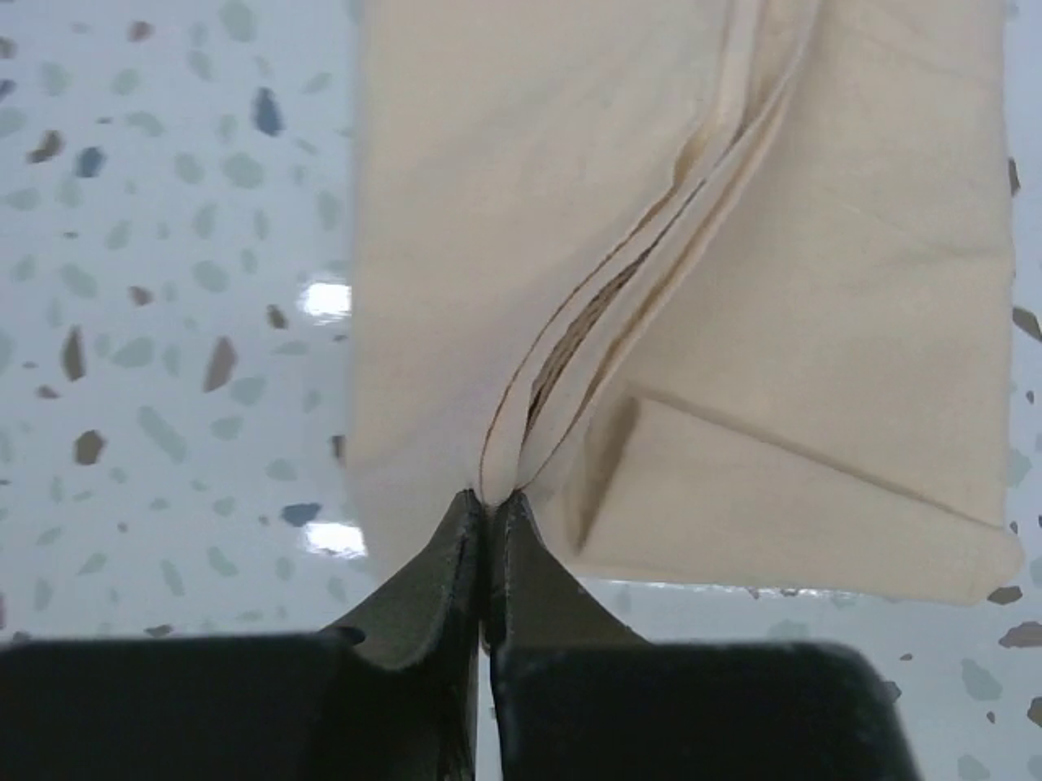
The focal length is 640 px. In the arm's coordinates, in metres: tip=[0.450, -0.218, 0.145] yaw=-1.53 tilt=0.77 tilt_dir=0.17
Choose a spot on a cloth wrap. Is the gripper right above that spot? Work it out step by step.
Cloth wrap: at (684, 261)
Spot straight below the gripper: (546, 427)
Offset right in the picture: about 0.054 m
Offset up in the picture: about 0.067 m
Picture right, in the arm's axes = (cos(yaw), sin(yaw)) = (cos(-1.53), sin(-1.53)) = (0.041, -0.999)
Picture up, in the arm's axes = (-sin(yaw), cos(yaw)) = (0.999, 0.041)
Move = offset right * picture right + offset up * picture up = 0.054 * (0.041, -0.999) + 0.067 * (0.999, 0.041) = (0.069, -0.051) m
Target = tip + move = (0.450, -0.218) + (0.069, -0.051) = (0.519, -0.269) m
Distance to move = sqrt(0.069^2 + (-0.051)^2) = 0.086 m
Lined up (within 0.02 m)? 0.086 >= 0.02, so no
